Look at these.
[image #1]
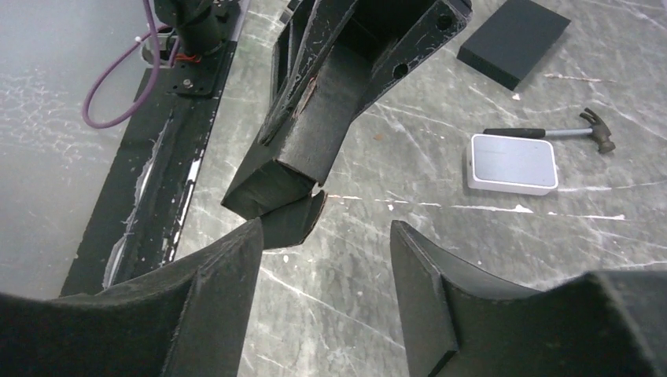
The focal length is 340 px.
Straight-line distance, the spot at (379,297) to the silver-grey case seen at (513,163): nine inches.
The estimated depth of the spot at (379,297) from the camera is fifteen inches.
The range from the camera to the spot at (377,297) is fifteen inches.
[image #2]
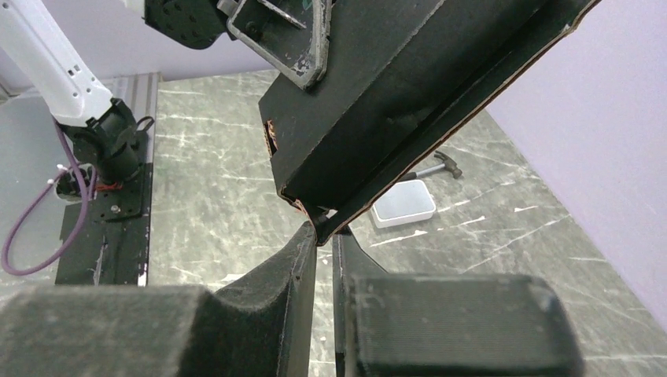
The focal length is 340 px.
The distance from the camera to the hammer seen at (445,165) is twenty-six inches.
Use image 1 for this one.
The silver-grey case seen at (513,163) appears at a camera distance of seventeen inches.
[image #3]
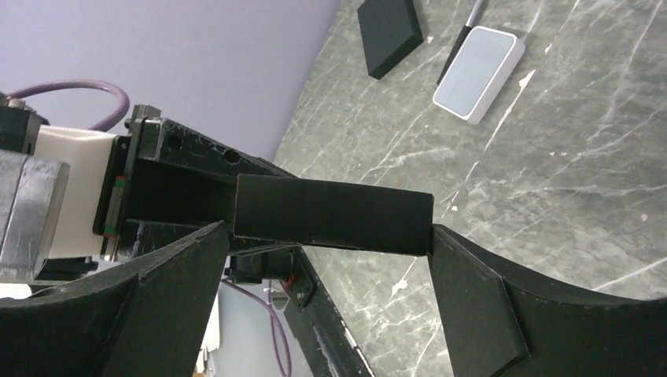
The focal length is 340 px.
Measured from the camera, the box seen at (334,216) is five inches away.
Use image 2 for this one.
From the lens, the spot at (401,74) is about five inches away.
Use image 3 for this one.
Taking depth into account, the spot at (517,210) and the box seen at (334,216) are eleven inches apart.
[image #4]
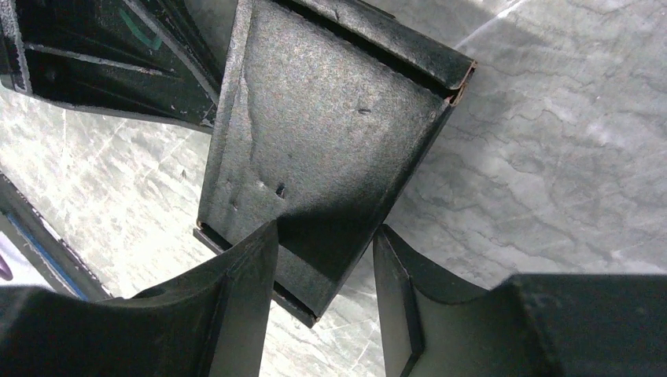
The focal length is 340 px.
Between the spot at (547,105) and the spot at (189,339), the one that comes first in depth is the spot at (189,339).
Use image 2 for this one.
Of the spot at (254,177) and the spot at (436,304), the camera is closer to the spot at (436,304).
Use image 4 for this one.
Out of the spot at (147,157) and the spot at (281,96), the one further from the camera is the spot at (147,157).
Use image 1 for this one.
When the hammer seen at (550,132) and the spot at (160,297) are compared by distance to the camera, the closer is the spot at (160,297).
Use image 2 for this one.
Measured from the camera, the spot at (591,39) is twenty-one inches away.
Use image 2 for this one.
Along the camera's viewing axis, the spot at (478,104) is four inches out.
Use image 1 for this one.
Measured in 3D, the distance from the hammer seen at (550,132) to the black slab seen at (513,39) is six inches.
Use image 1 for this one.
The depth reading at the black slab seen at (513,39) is twenty inches.
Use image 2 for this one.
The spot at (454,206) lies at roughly twenty-four inches from the camera.
